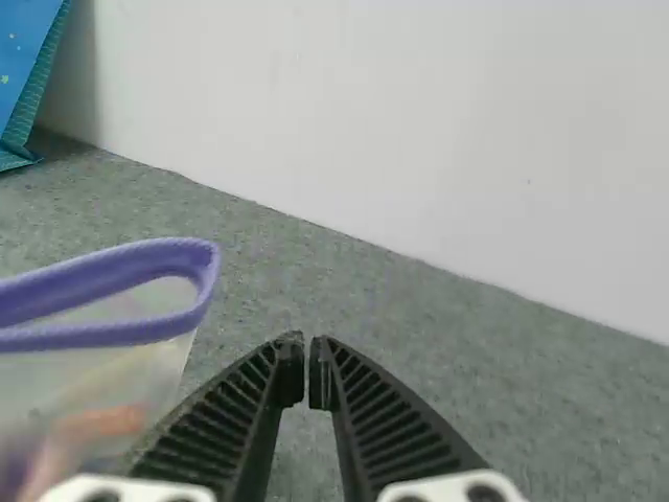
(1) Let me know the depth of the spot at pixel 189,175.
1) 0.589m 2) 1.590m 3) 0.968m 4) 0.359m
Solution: 1)
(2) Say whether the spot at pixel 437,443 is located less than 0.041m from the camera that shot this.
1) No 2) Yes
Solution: 1)
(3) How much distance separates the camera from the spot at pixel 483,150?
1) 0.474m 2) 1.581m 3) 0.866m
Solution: 1)
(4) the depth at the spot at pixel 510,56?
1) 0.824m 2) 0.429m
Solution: 2)
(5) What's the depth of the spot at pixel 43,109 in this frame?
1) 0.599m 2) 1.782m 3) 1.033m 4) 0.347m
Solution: 1)
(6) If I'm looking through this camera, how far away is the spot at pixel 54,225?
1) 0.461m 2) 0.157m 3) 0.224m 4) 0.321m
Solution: 1)
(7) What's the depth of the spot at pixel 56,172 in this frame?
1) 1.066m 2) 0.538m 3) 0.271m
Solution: 2)
